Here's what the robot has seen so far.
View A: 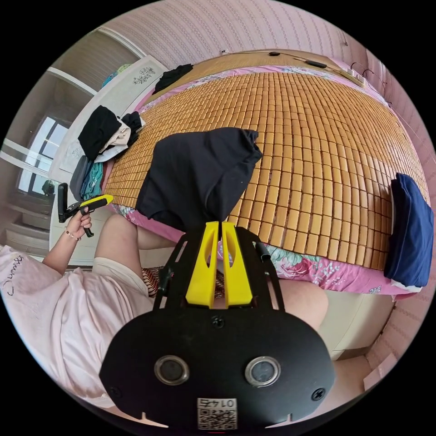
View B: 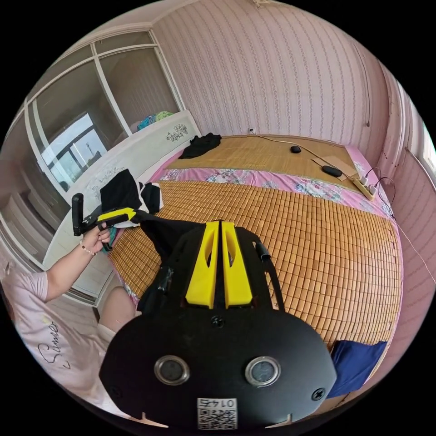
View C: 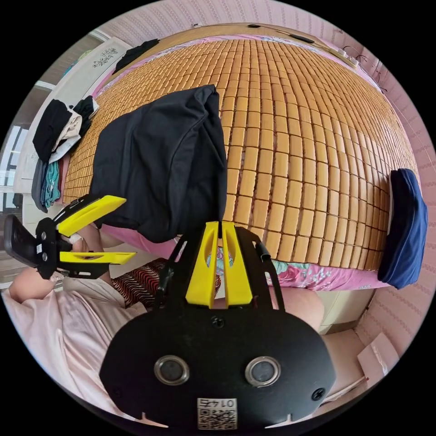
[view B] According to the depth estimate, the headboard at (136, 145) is 1.005 metres from the camera.
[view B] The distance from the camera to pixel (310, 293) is 0.311 metres.
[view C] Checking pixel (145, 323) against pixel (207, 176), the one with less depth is pixel (145, 323).
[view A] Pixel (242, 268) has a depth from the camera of 0.074 metres.
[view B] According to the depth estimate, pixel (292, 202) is 0.553 metres from the camera.
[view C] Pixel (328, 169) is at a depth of 0.140 metres.
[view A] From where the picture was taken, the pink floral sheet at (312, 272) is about 0.189 metres away.
